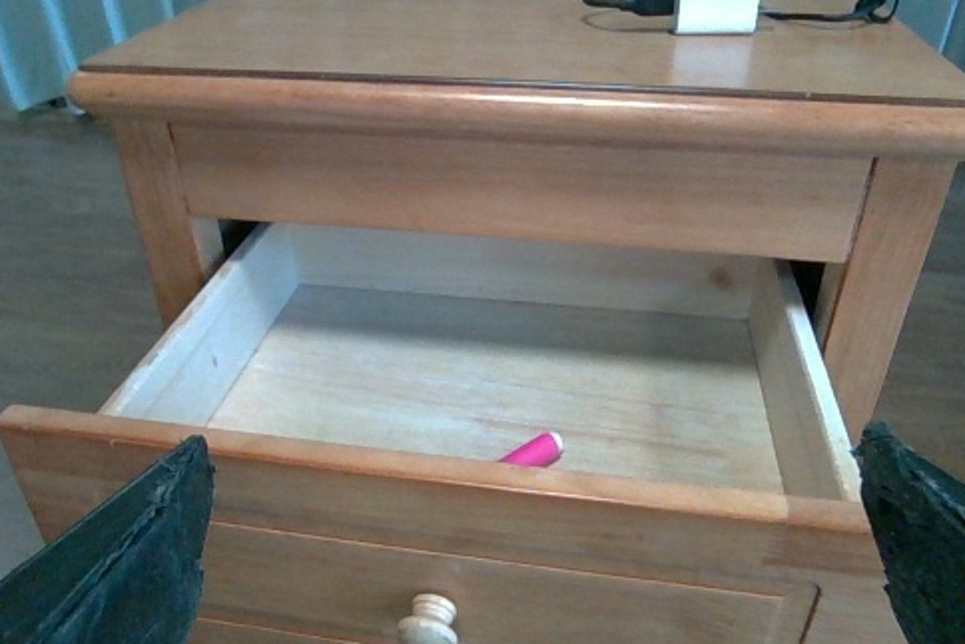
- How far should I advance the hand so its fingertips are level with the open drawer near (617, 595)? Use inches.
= 5.1
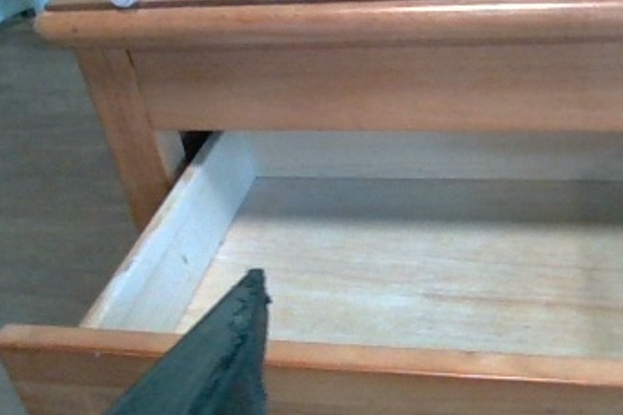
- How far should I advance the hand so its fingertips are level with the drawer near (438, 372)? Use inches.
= 5.1
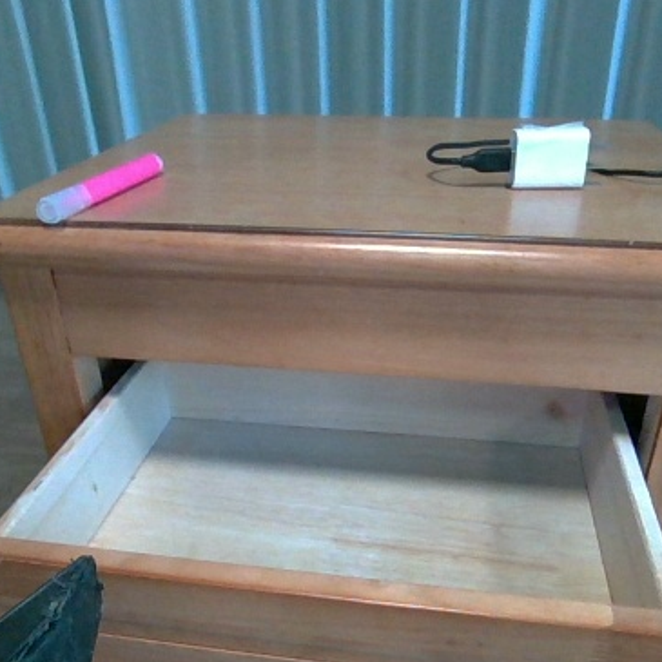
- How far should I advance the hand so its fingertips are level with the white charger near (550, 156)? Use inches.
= 16.2
